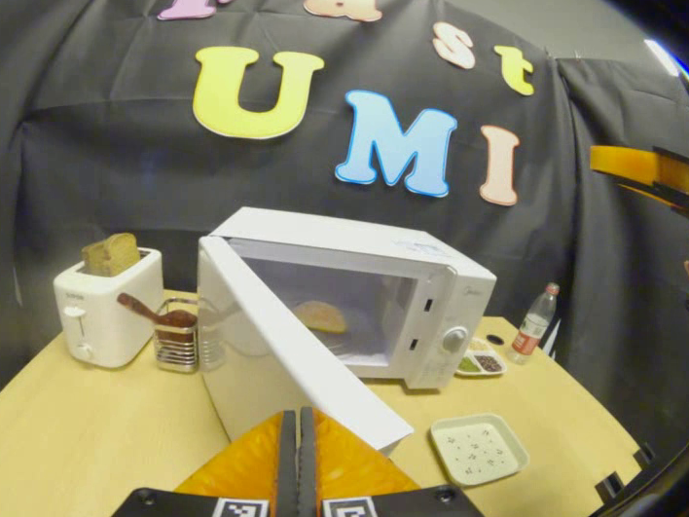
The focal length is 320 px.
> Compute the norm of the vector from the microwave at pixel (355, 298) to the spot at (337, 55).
approximately 77.4 cm
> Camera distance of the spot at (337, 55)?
approximately 72.8 cm
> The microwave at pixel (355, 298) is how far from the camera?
approximately 64.5 cm
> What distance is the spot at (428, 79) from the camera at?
approximately 81.4 cm
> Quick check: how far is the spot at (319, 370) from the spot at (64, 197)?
approximately 84.8 cm
